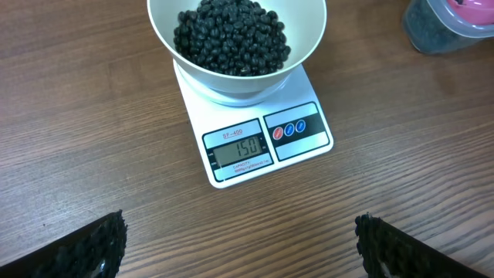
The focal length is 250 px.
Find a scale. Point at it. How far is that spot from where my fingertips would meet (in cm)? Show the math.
Where the fingertips would meet: at (245, 228), depth ≈ 9.5 cm
Scale: at (261, 130), depth ≈ 28.6 cm
Forward = object depth - fingertip depth = 28.6 - 9.5 = 19.1 cm
Right of the fingertips ≈ 1.7 cm
Down from the fingertips ≈ -4.4 cm
Straight-line distance = sqrt(forward^2 + right^2 + down^2) = sqrt(19.1^2 + 1.7^2 + (-4.4)^2) = 19.7 cm
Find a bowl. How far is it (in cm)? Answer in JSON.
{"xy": [302, 15], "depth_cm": 27.5}
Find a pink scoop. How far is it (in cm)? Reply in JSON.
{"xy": [481, 16], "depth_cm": 30.3}
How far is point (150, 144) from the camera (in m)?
0.289
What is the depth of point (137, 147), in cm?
28.6
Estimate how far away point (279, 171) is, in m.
0.296
